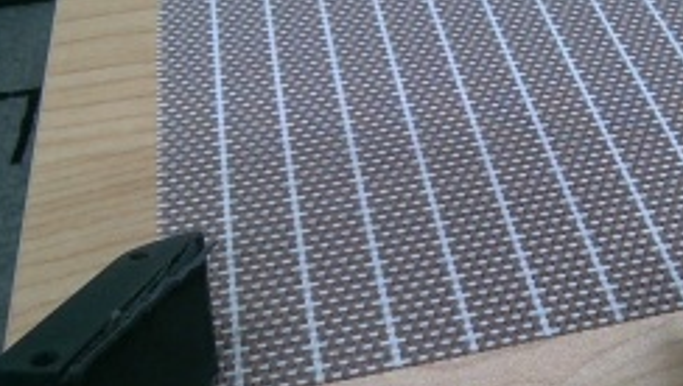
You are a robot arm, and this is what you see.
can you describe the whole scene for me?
a woven brownish-grey mat with pale stripes covers most of a light wooden surface. part of a black gripper sticks in from the lower left, and there's a dark grey area past the wood on the far left.
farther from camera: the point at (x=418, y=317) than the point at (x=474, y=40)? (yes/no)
No
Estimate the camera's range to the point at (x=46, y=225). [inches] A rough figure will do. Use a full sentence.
The point at (x=46, y=225) appears at a camera distance of 5 in.
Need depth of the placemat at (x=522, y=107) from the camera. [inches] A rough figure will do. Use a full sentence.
From the lens, the placemat at (x=522, y=107) is about 5 in away.
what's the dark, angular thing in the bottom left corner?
a gripper finger
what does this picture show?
a striped woven mat lying on a light wooden surface, with a dark gripper finger poking in at the lower left.
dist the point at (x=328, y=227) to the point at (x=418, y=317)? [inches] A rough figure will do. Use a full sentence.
The segment joining the point at (x=328, y=227) and the point at (x=418, y=317) has a length of 1 in.
